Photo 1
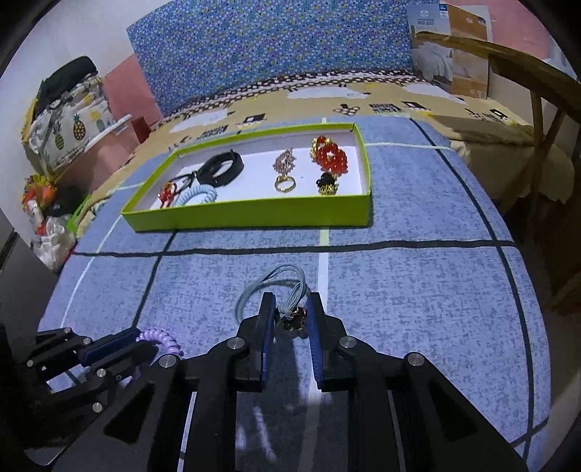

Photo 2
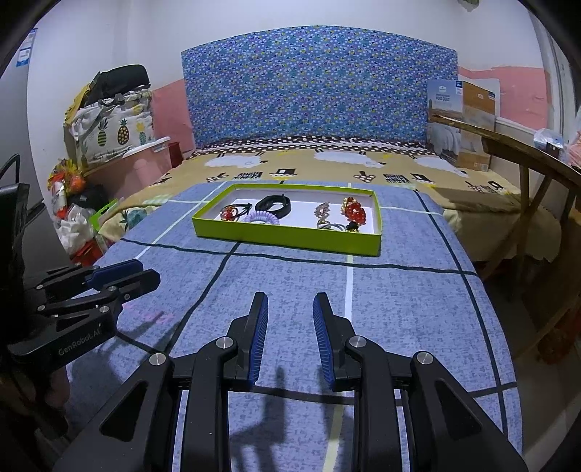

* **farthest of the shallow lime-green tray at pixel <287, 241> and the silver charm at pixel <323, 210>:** the silver charm
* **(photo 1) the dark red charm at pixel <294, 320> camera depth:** 12.6 cm
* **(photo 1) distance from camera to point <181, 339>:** 13.6 cm
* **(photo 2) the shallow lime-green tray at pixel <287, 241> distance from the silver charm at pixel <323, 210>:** 11.1 cm
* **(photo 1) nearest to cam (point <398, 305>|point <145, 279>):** point <398, 305>
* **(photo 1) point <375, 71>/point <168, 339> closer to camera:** point <168, 339>
